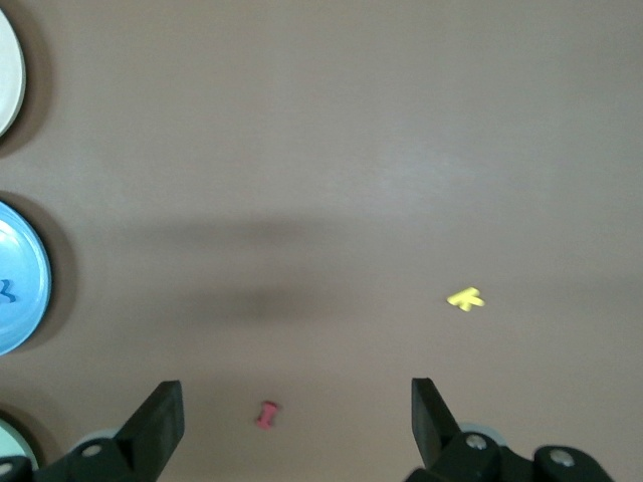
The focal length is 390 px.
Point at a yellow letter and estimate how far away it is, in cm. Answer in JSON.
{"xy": [465, 298], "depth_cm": 44.0}
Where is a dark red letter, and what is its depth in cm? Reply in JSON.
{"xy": [267, 415], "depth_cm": 46.3}
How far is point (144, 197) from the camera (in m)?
0.45
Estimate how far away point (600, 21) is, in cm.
40.6
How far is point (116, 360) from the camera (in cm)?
46.9
